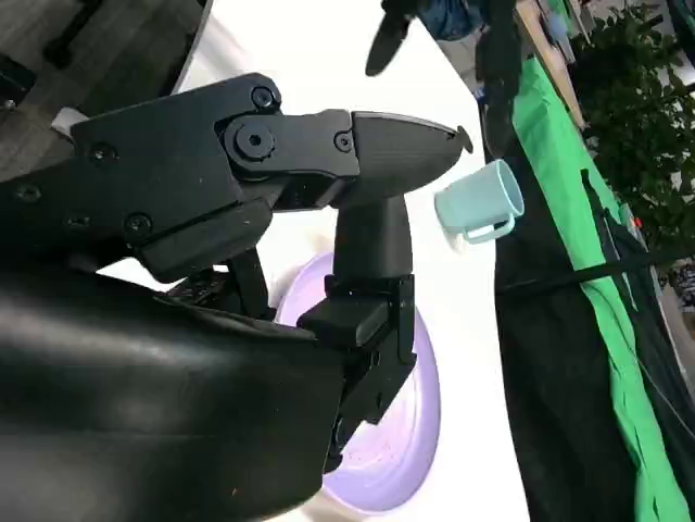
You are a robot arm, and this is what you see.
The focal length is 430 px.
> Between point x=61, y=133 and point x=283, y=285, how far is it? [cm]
about 87.8 cm
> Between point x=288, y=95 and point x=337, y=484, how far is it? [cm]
about 35.6 cm
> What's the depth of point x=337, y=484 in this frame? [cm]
about 28.5 cm
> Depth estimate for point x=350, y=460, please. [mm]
about 311 mm
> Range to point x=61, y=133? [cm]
about 93.0 cm
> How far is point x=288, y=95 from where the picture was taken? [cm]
about 43.2 cm
